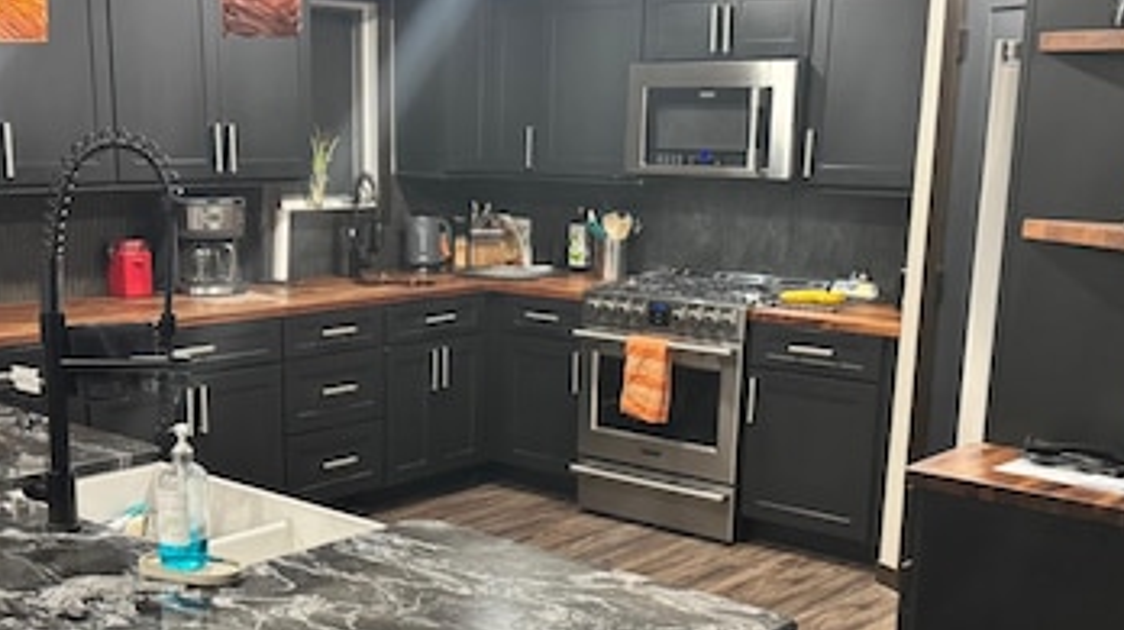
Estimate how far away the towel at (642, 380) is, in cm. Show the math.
Endpoints: (651, 336), (643, 424)
Actual size ≈ 35.7 cm
Size in pixels = √((651 − 643)² + (424 − 336)²) = 88 px
Focal length ≈ 1420 px
Distance from the camera = focal length × actual size / size in pixels = 1420 × 35.7 / 88 = 576.1 cm
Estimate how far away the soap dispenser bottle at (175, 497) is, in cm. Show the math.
Endpoints: (176, 423), (181, 572)
Actual size ≈ 24.5 cm
Size in pixels = √((181 − 176)² + (572 − 423)²) = 149 px
Distance from the camera = focal length × actual size / size in pixels = 1420 × 24.5 / 149 = 233.5 cm
